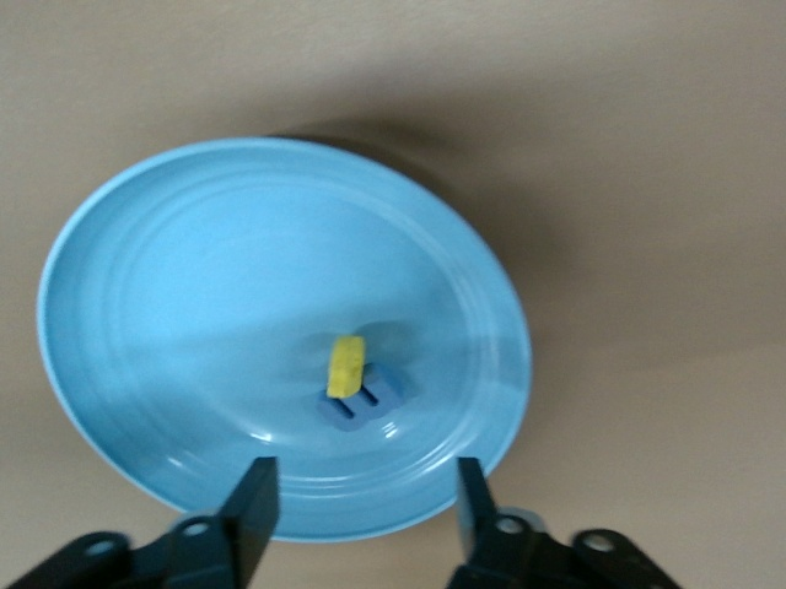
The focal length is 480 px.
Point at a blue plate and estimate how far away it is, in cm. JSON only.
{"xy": [161, 319], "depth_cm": 20.3}
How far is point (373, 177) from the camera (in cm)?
16.3
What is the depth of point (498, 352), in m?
0.193
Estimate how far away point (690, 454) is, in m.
0.240
